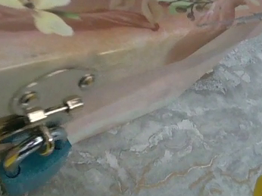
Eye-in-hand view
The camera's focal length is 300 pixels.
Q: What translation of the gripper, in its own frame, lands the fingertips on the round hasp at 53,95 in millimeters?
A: Left 14 millimeters, up 37 millimeters and back 5 millimeters
